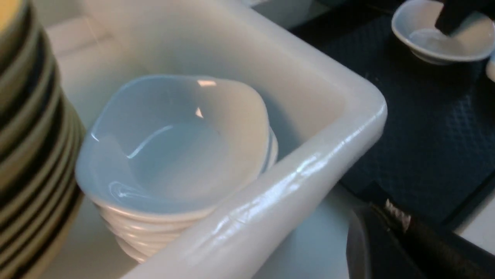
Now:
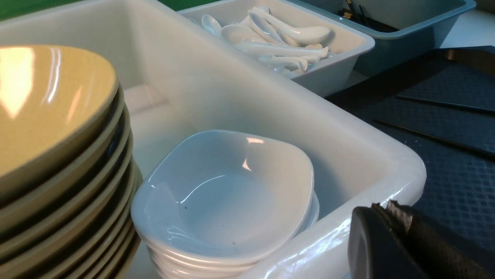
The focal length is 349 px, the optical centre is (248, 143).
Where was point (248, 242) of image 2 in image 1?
[205, 192]
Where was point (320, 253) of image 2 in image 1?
[275, 201]
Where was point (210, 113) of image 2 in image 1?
[162, 54]
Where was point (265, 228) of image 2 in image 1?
[222, 176]
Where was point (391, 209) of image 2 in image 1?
on the gripper
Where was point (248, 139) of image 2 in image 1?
[200, 83]
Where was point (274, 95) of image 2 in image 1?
[227, 31]
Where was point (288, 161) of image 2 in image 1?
[244, 103]
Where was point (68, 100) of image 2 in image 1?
out of view
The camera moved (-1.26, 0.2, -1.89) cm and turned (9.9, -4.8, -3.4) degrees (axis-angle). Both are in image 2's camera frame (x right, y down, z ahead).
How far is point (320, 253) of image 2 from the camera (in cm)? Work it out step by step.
In image 1: (275, 201)
Lens distortion: small
Without the rotation = (275, 201) rotated by (-9.9, 4.8, 3.4) degrees = (301, 269)
Parallax in x = 301 - 320 = -19 px
Pixels from centre = 301 - 248 = 53 px
Depth = (focal length * move right - pixels from centre * move ahead) / parallax = (349 * (-1.26) - 53 * (-1.89)) / (-19) = (-439.74 - (-100.17)) / (-19) = -339.57 / (-19) = 17.9 cm
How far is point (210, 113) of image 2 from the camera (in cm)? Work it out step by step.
In image 1: (162, 54)
Lens distortion: small
Without the rotation = (162, 54) rotated by (-9.9, 4.8, 3.4) degrees = (198, 113)
Parallax in x = 198 - 210 = -12 px
Pixels from centre = 198 - 248 = -50 px
Depth = (focal length * move right - pixels from centre * move ahead) / parallax = (349 * (-1.26) - (-50) * (-1.89)) / (-12) = (-439.74 - 94.5) / (-12) = -534.24 / (-12) = 44.5 cm
